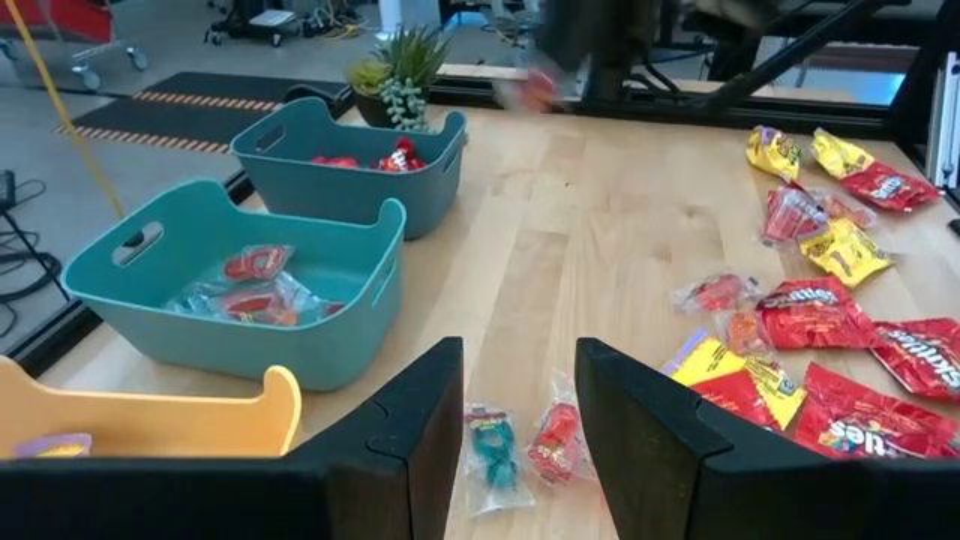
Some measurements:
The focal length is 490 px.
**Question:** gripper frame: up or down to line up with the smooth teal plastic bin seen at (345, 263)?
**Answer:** Down.

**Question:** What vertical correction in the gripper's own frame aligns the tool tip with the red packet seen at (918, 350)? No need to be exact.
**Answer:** Down by 0.11m.

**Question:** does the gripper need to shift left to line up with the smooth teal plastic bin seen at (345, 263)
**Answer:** Yes.

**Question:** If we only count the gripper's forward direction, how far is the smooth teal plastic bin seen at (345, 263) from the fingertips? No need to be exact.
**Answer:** 0.29m.

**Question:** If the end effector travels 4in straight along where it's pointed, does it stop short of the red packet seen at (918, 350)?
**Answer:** Yes.

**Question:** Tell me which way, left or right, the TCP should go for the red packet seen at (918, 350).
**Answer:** Right.

